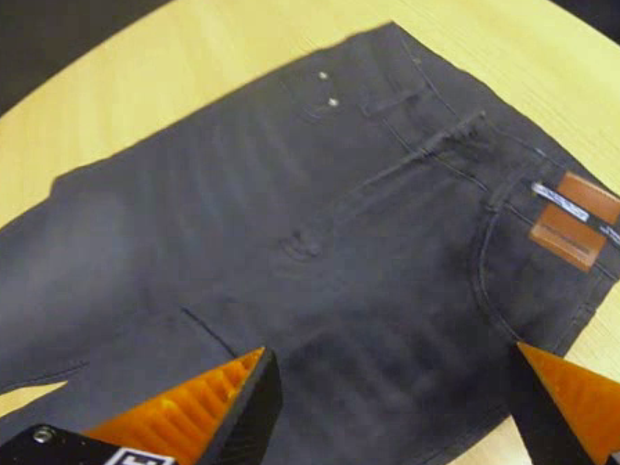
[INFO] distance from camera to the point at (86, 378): 11.5 inches.
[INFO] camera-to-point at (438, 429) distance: 8.4 inches.
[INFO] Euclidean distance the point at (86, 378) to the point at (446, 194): 12.0 inches.
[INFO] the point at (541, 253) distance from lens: 9.1 inches.
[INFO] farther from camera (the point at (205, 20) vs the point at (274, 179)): The point at (205, 20).
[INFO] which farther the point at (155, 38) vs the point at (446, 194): The point at (155, 38).
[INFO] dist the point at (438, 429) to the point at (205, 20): 21.4 inches.
